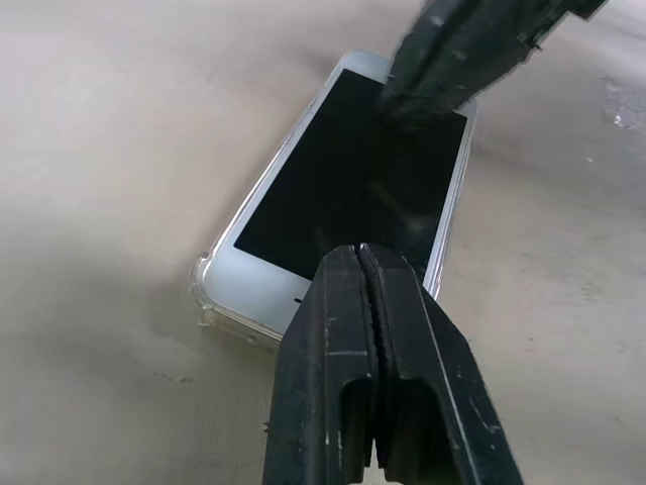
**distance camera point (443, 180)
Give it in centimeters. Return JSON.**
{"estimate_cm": 13.1}

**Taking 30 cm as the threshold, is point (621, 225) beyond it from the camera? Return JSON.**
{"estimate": false}

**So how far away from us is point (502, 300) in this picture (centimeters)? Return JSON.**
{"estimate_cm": 11.7}

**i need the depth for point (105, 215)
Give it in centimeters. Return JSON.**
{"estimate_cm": 10.8}

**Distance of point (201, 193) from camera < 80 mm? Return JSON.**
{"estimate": false}

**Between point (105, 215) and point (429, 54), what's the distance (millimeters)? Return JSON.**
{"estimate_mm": 101}

